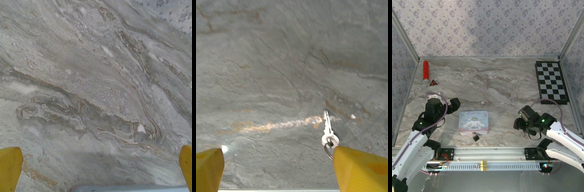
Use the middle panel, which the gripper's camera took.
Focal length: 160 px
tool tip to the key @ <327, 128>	8cm.
